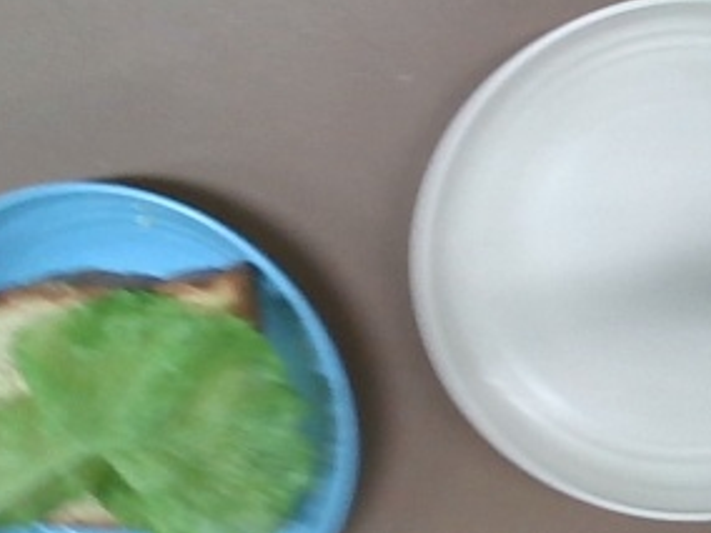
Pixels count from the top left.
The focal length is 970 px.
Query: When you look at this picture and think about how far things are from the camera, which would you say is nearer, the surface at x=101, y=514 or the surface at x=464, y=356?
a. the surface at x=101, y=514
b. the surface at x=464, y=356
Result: b
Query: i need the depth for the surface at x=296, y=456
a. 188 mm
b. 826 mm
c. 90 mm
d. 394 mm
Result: d
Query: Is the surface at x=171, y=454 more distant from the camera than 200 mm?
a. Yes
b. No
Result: a
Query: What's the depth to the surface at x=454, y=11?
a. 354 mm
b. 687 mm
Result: a
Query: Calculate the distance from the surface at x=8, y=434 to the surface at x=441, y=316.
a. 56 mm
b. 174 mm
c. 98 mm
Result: b
